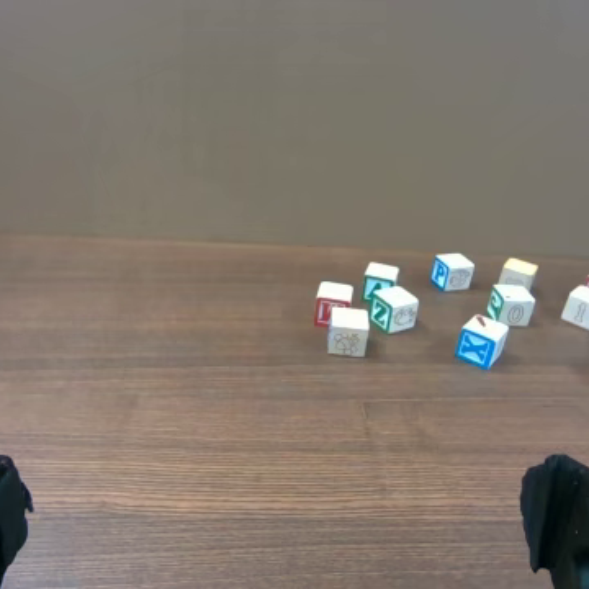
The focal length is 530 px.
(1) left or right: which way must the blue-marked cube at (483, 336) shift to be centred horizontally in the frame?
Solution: Left.
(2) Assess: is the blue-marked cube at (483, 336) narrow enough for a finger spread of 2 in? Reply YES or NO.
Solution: YES.
